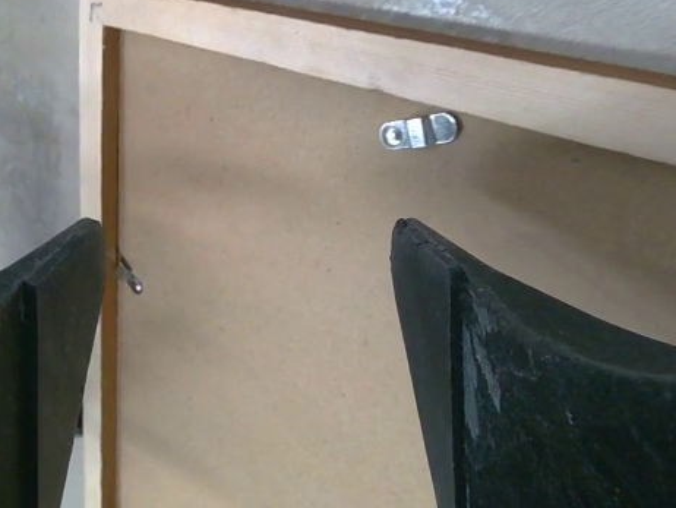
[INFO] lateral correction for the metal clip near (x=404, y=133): right
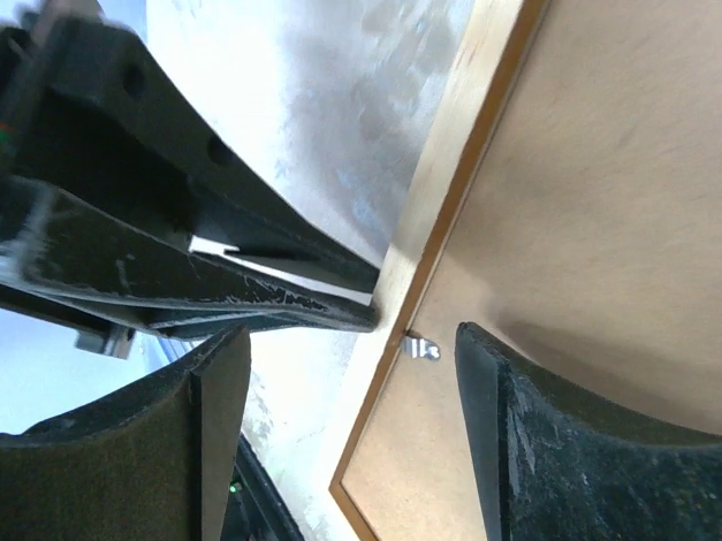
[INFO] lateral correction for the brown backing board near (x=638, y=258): right
